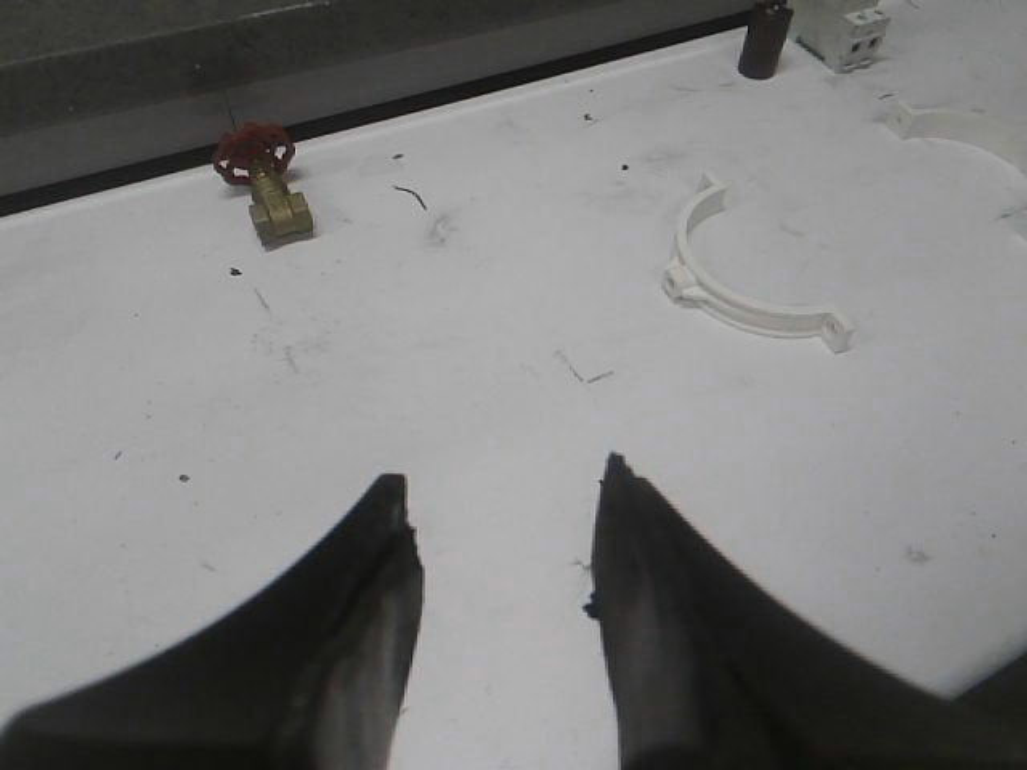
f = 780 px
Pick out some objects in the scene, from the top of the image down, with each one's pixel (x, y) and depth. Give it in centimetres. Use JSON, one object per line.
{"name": "black cylinder", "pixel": [766, 47], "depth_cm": 61.0}
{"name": "white curved plastic part", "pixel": [962, 127], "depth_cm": 58.2}
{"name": "brass valve", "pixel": [257, 156], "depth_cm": 50.4}
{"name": "white curved plastic part", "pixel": [686, 279], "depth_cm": 45.9}

